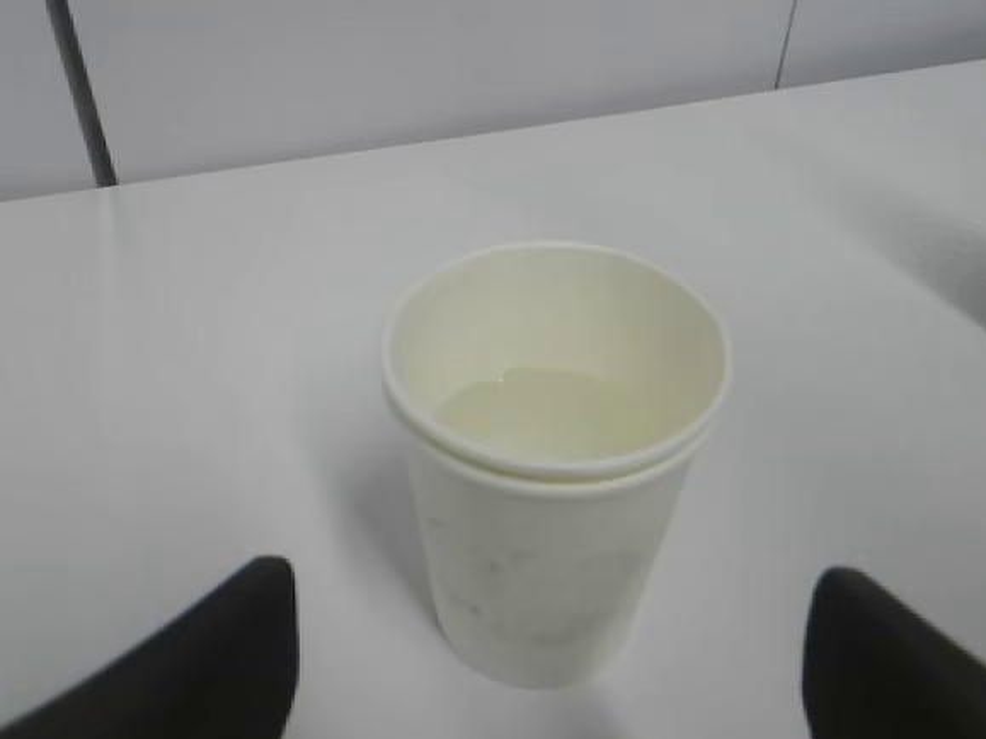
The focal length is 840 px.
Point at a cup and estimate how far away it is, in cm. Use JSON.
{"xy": [542, 506], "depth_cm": 14.8}
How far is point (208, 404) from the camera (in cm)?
26.8
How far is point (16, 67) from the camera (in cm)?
34.7
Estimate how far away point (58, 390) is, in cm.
26.8
